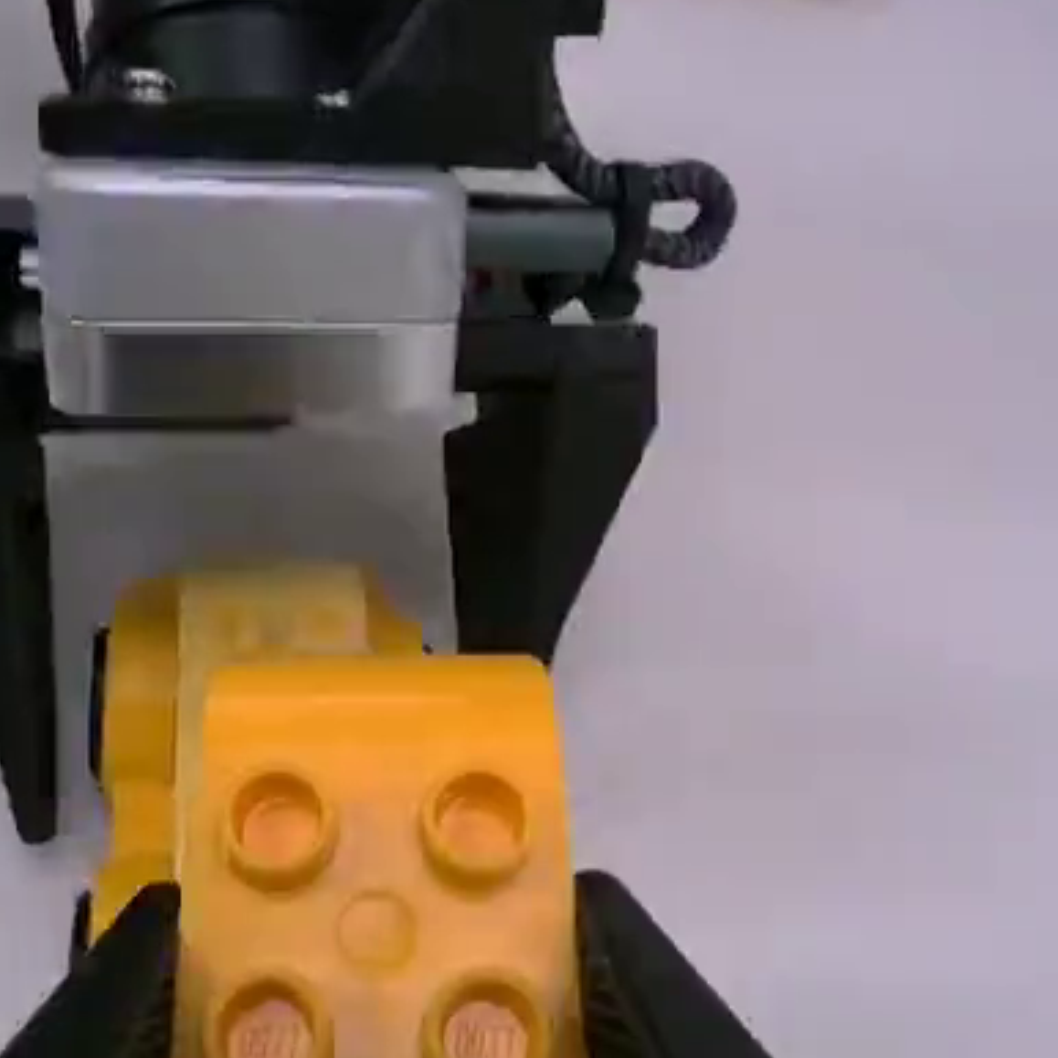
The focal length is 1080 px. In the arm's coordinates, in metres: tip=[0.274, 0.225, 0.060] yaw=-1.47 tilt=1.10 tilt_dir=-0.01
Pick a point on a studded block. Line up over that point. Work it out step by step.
Studded block: at (379, 933)
Going straight down, the gripper lands at: (389, 941)
Offset right in the image ≈ -0.002 m
Offset up in the image ≈ -0.002 m
Image right, in the arm's axes = (cos(yaw), sin(yaw)) = (cos(-1.47), sin(-1.47)) = (0.101, -0.995)
Image up, in the arm's axes = (-sin(yaw), cos(yaw)) = (0.995, 0.101)
Move = offset right × image right + offset up × image up = -0.002 × (0.101, -0.995) + (-0.002) × (0.995, 0.101) = (-0.002, 0.002) m
Goal = tip + move = (0.274, 0.225) + (-0.002, 0.002) = (0.272, 0.227) m
Length of the move = √((-0.002)² + 0.002²) = 0.003 m
Lined up before the move (within 0.02 m)? 0.003 < 0.02, so yes
